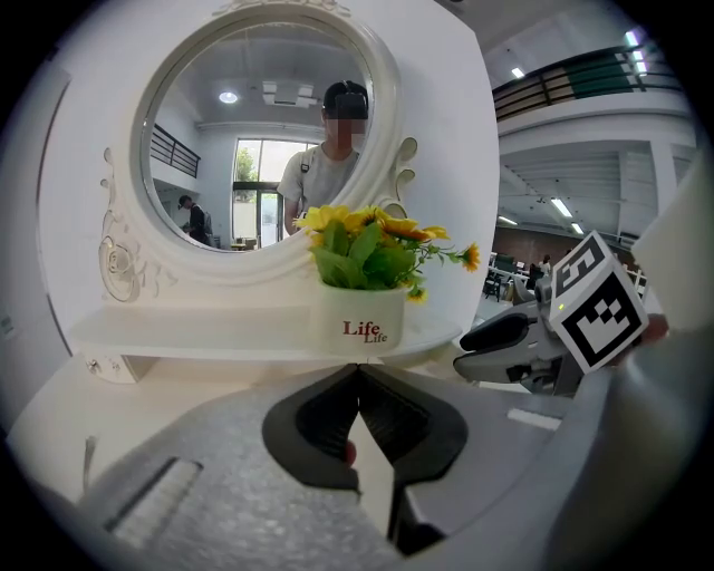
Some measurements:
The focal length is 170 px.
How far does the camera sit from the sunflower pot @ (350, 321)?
About 17.4 centimeters from the camera.
